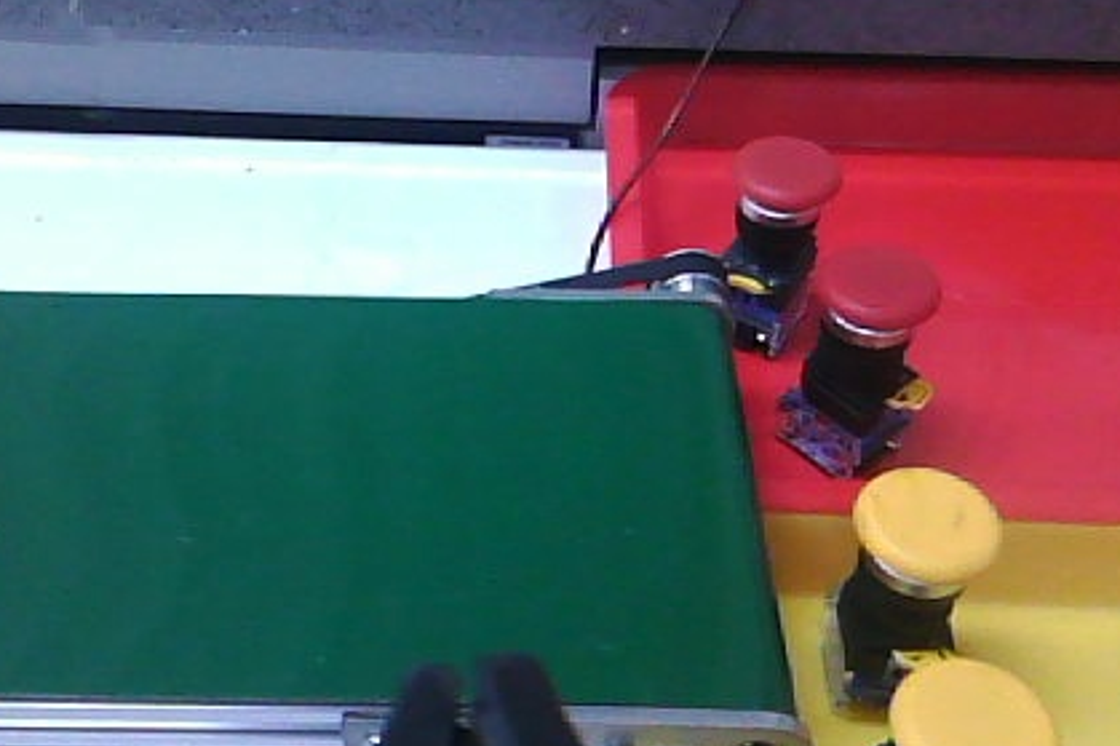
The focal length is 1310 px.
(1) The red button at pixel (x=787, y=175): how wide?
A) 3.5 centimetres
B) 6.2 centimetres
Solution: A
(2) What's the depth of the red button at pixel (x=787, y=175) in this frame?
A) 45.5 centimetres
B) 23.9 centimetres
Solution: A
